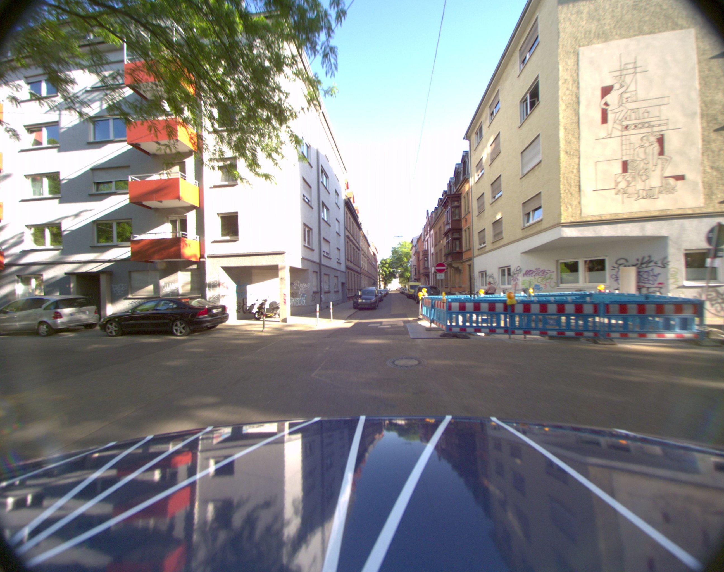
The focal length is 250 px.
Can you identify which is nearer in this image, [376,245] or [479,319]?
[479,319]

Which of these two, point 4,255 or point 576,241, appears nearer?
point 576,241

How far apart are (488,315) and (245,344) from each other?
764 centimetres

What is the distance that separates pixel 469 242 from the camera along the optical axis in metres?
23.4

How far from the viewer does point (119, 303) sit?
13328 millimetres

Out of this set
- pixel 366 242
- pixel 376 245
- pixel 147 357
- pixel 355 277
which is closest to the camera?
pixel 147 357

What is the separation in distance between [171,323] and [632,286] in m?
17.9

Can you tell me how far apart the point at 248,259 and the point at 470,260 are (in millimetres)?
18591

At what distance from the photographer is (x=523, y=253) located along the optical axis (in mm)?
13542

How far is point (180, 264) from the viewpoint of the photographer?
508 inches

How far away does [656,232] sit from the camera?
31.6 feet

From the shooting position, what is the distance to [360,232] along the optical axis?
41.0 m

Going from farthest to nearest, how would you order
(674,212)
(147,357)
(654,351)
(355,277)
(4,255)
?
(355,277) > (4,255) > (674,212) > (147,357) > (654,351)

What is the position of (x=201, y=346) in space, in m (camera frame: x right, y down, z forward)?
(-5.29, 1.89, 8.32)

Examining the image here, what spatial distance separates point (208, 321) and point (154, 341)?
1.95 metres

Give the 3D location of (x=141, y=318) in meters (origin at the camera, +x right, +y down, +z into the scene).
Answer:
(-8.09, 1.09, 9.26)

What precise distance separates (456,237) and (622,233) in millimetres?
17608

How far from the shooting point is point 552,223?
435 inches

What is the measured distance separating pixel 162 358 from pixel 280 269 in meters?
8.14

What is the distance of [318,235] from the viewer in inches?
699

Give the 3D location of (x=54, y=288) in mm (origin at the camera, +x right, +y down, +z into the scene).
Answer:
(-16793, -11, 13800)

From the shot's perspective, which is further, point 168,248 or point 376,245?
point 376,245

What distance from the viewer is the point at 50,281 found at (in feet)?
45.5
